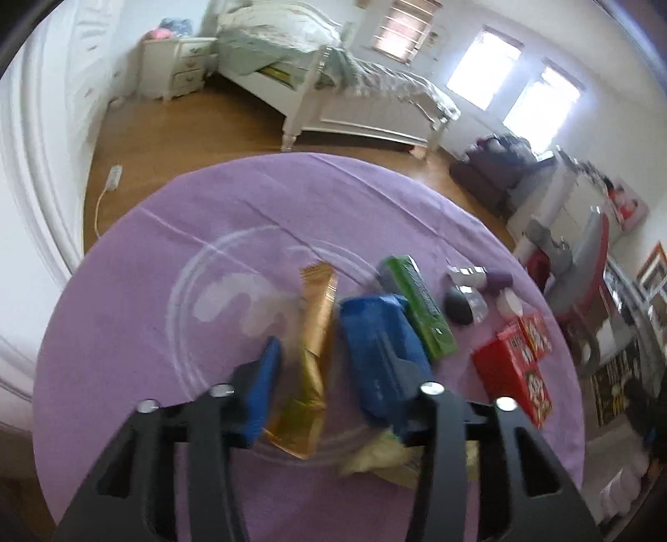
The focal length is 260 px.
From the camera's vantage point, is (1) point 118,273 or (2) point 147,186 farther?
(2) point 147,186

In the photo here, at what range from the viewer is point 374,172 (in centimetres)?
29.2

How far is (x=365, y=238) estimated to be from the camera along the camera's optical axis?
8.41 inches

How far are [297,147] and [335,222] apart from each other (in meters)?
1.530

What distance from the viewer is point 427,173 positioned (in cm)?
217.8

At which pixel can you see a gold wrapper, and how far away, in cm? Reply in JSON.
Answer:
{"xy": [314, 332], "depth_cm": 12.1}

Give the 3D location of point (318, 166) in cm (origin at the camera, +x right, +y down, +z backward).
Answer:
(-1.0, -11.5, -24.8)

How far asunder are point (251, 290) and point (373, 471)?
0.395ft

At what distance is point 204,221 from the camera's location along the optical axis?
0.511 feet

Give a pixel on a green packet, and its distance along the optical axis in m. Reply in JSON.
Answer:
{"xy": [417, 307], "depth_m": 0.164}

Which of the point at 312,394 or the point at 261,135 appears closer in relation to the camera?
the point at 312,394

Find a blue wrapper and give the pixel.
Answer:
[372, 329]

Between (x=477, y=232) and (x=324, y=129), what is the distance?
1.491 m

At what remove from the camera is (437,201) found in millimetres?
319

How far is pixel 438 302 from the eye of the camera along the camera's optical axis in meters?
0.206

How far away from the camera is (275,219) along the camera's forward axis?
0.184 m

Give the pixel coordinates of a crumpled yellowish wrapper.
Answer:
[375,458]

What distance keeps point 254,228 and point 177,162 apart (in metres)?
1.267

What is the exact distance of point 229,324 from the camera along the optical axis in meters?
0.127

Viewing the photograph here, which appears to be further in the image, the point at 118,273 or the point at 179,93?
the point at 179,93

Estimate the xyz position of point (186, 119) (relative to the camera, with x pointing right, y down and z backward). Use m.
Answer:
(-1.004, -1.131, -1.364)
